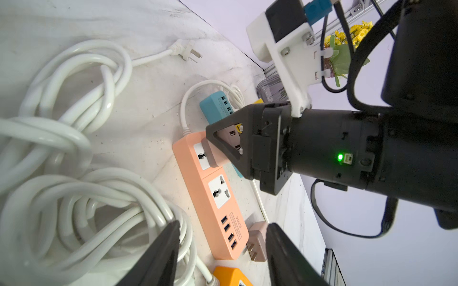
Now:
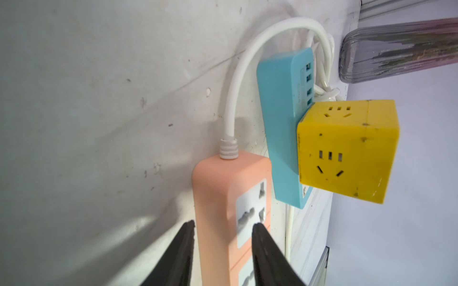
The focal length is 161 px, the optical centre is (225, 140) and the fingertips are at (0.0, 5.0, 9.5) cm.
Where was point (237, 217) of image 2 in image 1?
[196, 153]
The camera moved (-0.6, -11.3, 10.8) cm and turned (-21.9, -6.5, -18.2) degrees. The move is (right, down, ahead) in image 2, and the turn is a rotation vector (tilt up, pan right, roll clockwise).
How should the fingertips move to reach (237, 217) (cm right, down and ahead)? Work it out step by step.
Match in image 1: (196, 153)
Lens distortion: small
Corrected for the turn = (196, 153) rotated by (21.9, 6.5, 18.2) degrees = (221, 84)
Parallax in y = 84 − 217 = -133 px
Pixels from centre = 84 − 140 = -56 px
Depth = (focal length × move down − pixels from centre × move ahead) ÷ parallax = (161 × (-11.3) − (-56) × 10.8) ÷ (-133) = (-1819.3 − (-604.8)) ÷ (-133) = -1214.5 ÷ (-133) = 9.1 cm
Right of the camera ≈ 0.7 cm
Down from the camera ≈ 4.1 cm
From the fingertips = (right, down, depth) − fingertips = (0.7, 4.1, 9.1) − (0.0, 5.0, 9.5) = (0.7, -0.9, -0.4) cm
Between the fingers? maybe
